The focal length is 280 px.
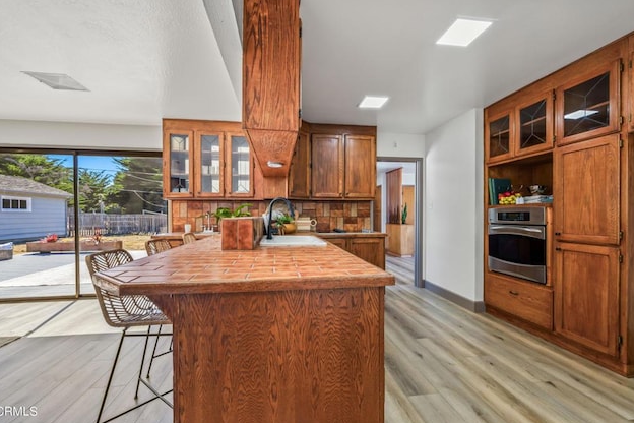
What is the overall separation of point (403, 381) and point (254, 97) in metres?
2.02

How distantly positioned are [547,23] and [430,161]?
2477 millimetres

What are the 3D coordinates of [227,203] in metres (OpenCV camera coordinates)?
(-1.32, -0.11, 4.10)

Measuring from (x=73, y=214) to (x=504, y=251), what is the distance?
5564mm

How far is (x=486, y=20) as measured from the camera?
184 centimetres

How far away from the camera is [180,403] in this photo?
0.93 meters

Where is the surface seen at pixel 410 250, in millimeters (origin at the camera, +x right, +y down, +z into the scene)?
(2535, 1054, 7476)

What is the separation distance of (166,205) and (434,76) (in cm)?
388

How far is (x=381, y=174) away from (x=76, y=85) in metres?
6.95

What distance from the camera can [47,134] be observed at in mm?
3798

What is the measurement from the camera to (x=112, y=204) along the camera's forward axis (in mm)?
4129

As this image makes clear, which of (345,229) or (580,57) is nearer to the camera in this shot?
(580,57)

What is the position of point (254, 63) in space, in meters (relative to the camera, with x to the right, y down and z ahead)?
(-0.33, -0.77, 1.46)

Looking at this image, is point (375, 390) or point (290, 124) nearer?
point (375, 390)

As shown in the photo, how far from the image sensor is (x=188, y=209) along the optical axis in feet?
13.3

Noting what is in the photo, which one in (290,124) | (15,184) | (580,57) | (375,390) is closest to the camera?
(375,390)

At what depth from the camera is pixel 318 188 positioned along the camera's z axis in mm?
4038

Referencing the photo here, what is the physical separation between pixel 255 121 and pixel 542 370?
8.58 feet

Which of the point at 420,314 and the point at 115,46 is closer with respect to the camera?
the point at 115,46

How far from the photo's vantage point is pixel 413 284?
456cm

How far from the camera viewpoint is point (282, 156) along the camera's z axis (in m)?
2.24

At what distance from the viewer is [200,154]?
3810mm

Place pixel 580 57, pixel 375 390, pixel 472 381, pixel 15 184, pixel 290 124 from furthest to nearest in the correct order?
pixel 15 184
pixel 580 57
pixel 472 381
pixel 290 124
pixel 375 390
